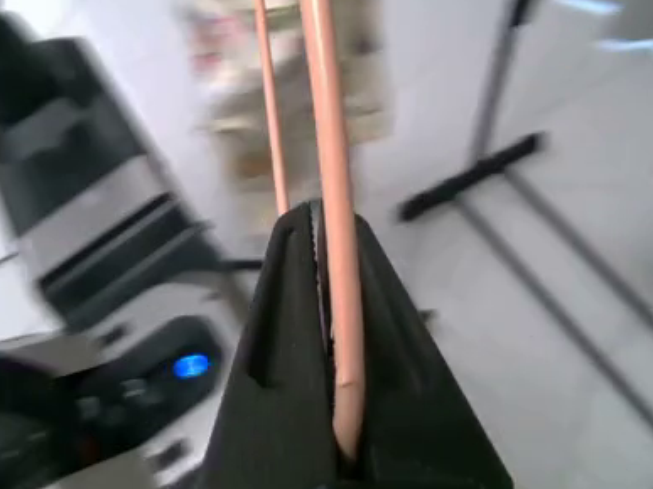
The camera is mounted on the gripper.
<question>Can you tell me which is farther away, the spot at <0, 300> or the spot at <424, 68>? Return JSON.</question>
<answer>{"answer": "spot at <424, 68>"}</answer>
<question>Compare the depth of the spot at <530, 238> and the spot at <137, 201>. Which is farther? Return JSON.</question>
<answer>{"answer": "spot at <530, 238>"}</answer>
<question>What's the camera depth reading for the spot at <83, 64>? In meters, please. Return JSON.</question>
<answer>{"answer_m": 0.5}</answer>
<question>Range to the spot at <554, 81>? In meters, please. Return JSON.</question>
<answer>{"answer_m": 1.5}</answer>
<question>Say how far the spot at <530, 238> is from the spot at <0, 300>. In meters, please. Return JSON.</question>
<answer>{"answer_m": 1.2}</answer>
